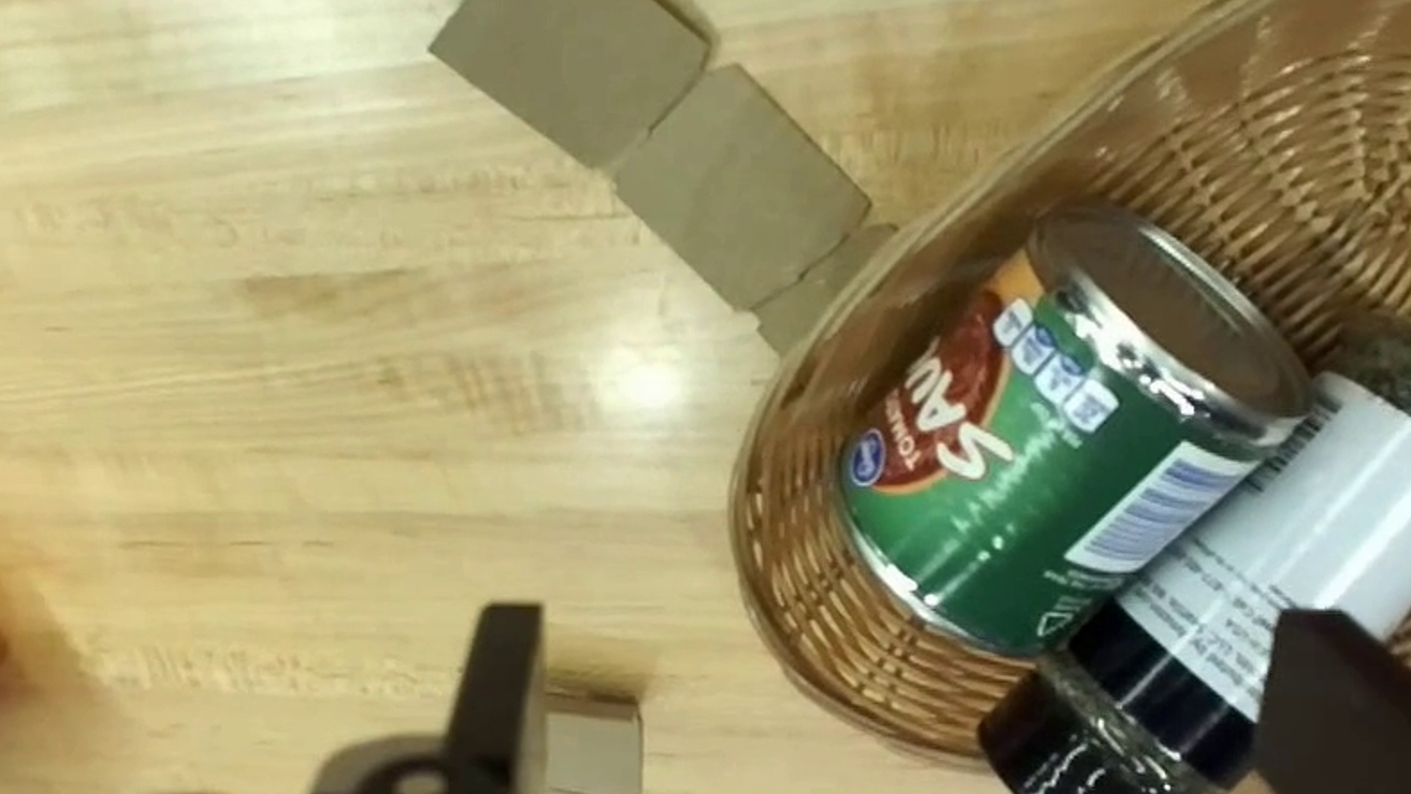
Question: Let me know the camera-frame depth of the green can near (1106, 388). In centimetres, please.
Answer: The camera sees the green can near (1106, 388) at a depth of 24.2 cm.

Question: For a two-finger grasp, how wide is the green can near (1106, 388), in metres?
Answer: The span of the green can near (1106, 388) from edge to edge is 0.061 m.

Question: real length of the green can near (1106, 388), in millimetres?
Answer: Judging from the image, the green can near (1106, 388) is about 97 mm long.

